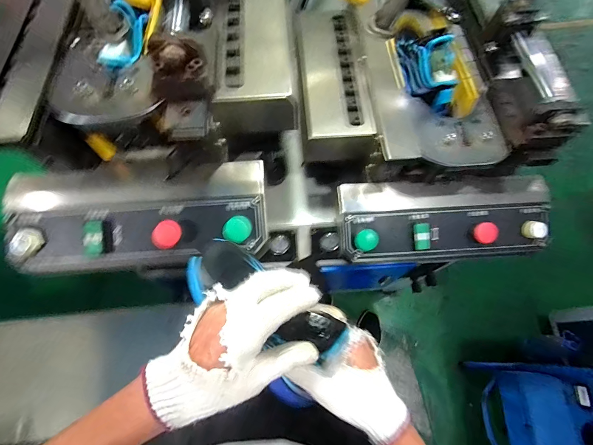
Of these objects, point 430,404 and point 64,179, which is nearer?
point 64,179

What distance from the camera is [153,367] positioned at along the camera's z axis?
10.93 inches

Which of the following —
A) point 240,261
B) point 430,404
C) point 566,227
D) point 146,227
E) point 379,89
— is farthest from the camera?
point 566,227

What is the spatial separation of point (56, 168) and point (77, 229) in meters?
0.113

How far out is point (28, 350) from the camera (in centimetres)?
68.7

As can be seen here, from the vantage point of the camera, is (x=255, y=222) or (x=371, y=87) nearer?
(x=255, y=222)

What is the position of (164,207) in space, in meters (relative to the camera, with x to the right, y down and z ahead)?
(-0.213, -0.024, 0.471)

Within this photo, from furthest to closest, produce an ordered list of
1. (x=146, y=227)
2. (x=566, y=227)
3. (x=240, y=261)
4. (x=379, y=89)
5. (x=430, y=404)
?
(x=566, y=227) → (x=430, y=404) → (x=379, y=89) → (x=146, y=227) → (x=240, y=261)

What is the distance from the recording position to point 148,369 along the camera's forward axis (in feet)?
0.904

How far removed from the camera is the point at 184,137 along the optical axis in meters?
0.385

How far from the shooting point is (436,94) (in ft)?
1.855

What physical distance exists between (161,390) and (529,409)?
1313 mm

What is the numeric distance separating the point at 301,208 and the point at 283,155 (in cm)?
16.0

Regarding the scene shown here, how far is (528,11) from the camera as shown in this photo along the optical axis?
0.515 meters

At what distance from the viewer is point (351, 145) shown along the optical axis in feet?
1.854

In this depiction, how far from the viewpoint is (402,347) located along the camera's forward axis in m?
1.246

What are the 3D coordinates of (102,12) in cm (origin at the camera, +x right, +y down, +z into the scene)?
(-27.4, -29.7, 41.1)

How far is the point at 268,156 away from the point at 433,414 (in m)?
1.184

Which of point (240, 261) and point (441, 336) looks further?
point (441, 336)

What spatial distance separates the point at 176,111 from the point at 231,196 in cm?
14.8

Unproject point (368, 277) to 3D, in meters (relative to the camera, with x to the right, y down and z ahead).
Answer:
(0.274, 0.210, 1.110)

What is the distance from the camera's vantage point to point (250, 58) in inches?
18.42

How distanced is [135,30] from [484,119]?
619 millimetres
